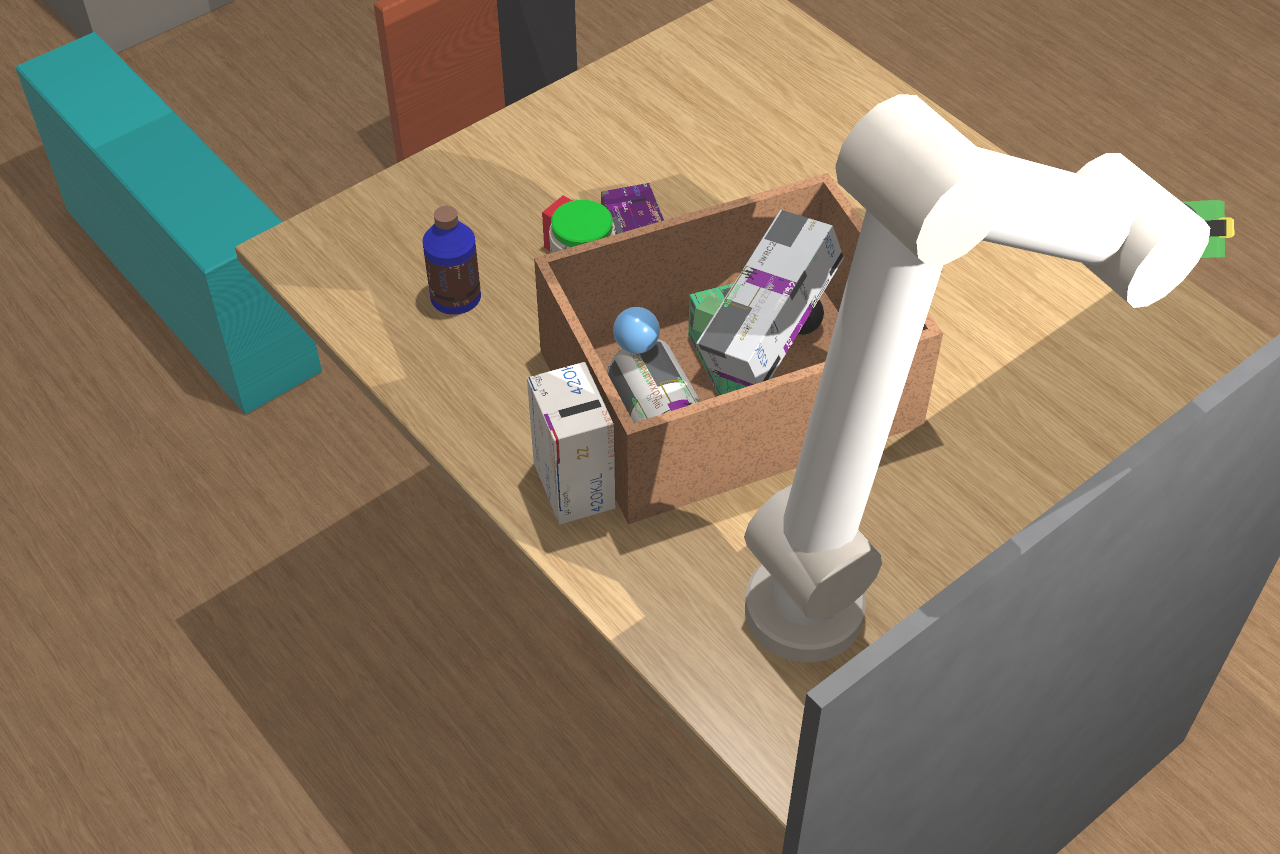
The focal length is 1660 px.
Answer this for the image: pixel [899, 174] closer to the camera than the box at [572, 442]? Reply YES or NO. YES
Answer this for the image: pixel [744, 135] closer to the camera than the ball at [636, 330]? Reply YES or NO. NO
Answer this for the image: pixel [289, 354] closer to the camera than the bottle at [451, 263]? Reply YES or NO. NO
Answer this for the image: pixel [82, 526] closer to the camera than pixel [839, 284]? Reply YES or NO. NO
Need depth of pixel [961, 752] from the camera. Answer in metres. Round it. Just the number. 1.9
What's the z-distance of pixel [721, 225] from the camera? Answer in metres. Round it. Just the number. 2.1
